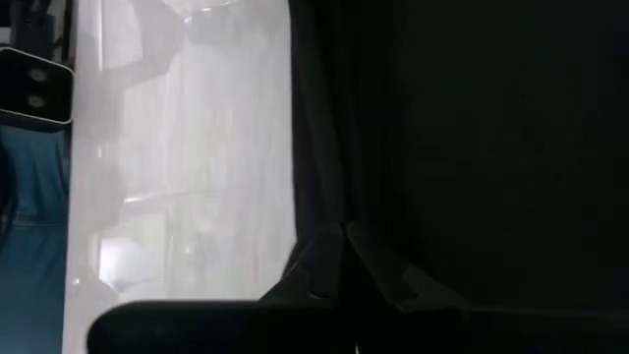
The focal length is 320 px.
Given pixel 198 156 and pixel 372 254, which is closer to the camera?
pixel 372 254

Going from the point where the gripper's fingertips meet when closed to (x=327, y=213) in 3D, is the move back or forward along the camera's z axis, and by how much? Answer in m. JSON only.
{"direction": "forward", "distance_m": 0.028}

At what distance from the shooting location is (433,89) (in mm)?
133

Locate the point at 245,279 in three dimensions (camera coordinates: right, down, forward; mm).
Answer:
(-34, 49, 153)

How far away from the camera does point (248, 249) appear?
153 millimetres

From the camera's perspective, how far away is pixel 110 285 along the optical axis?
0.625ft

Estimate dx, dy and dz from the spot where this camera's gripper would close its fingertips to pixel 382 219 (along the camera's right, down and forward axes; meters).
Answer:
(0.018, -0.001, 0.023)

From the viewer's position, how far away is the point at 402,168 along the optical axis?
0.13 meters

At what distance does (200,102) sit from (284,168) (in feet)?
0.20

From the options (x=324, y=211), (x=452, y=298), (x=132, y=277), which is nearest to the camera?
(x=452, y=298)

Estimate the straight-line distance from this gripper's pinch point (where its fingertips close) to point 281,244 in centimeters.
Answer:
4.6

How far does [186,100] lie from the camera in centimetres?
17.1

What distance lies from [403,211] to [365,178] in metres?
0.02

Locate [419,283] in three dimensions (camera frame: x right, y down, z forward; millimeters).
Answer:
(21, 22, 64)

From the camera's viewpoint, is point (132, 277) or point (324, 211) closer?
point (324, 211)

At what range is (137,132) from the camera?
0.607 ft

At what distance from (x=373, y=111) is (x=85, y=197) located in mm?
190

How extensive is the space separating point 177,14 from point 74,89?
9.8cm

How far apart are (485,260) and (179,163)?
153mm

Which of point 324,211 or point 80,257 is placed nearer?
point 324,211

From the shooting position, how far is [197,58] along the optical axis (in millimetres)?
169

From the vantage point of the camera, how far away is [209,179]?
0.16m

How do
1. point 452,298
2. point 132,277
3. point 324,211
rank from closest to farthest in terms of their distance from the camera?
point 452,298
point 324,211
point 132,277

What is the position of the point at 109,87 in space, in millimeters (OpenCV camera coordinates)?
(-128, -57, 196)

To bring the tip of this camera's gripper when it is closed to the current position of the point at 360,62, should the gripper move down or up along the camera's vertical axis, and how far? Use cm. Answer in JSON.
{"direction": "up", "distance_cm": 7.0}

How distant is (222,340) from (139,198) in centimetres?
17.4

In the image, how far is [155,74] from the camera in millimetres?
180
